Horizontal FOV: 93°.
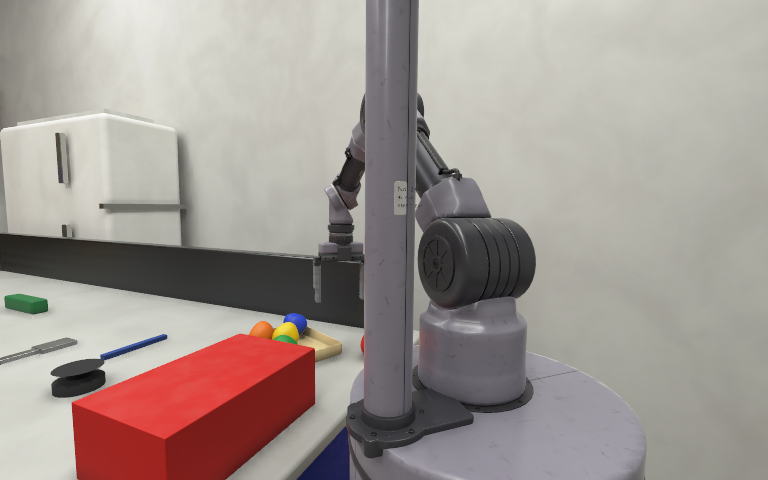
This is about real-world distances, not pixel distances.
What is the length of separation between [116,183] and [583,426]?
255.8 centimetres

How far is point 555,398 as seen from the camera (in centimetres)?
44.7

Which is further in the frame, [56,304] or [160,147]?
[160,147]

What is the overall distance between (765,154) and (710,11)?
1.879ft

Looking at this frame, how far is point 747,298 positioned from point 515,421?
1.593 metres

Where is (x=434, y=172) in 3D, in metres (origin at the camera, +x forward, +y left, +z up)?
(0.528, -0.073, 0.098)

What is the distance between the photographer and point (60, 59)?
10.000 ft

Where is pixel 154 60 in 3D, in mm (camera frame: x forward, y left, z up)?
(2596, 1634, 1278)

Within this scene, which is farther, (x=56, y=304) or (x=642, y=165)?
(x=56, y=304)

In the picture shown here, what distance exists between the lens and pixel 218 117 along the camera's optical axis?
2396mm

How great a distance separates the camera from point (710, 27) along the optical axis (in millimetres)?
1374

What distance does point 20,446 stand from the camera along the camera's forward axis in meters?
0.665

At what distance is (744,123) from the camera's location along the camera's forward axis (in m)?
1.357

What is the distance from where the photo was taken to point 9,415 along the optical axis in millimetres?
762

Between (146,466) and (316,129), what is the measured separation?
1.857 m

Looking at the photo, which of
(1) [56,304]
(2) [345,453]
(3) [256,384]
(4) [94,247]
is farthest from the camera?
(4) [94,247]

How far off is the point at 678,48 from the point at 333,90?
1.558 m

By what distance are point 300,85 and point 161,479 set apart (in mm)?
2043

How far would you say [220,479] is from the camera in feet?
1.897

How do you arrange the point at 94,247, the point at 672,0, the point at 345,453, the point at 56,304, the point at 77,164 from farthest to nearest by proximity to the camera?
the point at 77,164 → the point at 94,247 → the point at 56,304 → the point at 672,0 → the point at 345,453

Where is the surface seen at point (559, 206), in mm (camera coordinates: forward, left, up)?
(1627, -783, 149)

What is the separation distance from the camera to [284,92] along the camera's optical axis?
7.123 feet

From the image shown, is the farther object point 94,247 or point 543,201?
point 94,247
